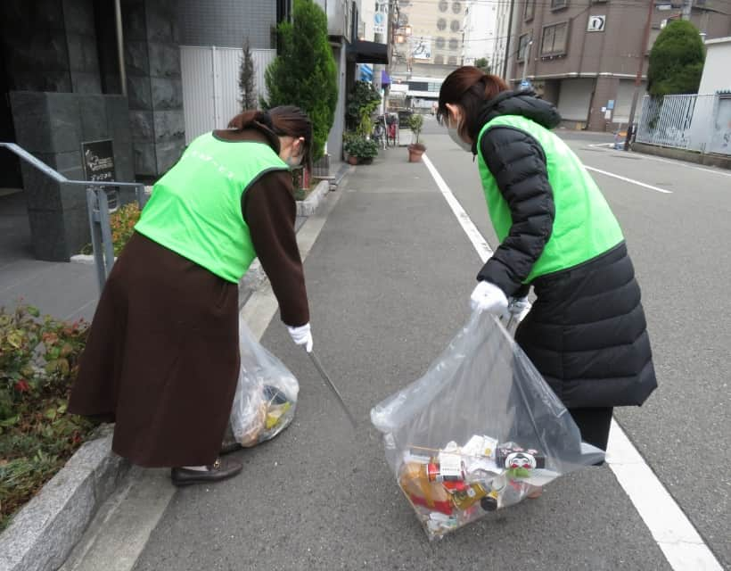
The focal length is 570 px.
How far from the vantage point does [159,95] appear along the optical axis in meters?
8.04

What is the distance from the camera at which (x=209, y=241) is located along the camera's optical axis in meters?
2.09

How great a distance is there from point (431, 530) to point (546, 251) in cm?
114

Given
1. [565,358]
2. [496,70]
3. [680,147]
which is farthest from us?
[496,70]

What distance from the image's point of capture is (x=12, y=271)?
4.89 meters

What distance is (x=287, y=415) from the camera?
9.75 ft

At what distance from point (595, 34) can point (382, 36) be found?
19.2 metres

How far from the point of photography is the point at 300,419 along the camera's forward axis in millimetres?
3080

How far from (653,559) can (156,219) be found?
2.25 meters

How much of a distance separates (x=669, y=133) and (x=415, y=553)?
2301cm

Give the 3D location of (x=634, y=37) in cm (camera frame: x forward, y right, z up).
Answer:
(3928, 1845, 1698)

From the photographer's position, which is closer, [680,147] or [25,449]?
[25,449]

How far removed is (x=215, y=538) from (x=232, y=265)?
1072 mm

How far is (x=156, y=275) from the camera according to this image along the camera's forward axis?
6.77 ft

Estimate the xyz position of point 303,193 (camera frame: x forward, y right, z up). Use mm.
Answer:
(8766, -949, 1413)

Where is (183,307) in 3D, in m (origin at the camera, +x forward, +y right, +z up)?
(2.10, -0.67, -0.08)

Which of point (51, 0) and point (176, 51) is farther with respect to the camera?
point (176, 51)

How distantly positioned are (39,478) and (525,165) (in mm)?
2140

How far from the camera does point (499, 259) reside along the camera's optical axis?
1933mm

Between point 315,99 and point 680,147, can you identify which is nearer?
point 315,99

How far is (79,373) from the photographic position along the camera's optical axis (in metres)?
2.29

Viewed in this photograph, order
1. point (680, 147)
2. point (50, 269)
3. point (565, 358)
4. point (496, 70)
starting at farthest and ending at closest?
1. point (496, 70)
2. point (680, 147)
3. point (50, 269)
4. point (565, 358)

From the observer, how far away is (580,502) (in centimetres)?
247
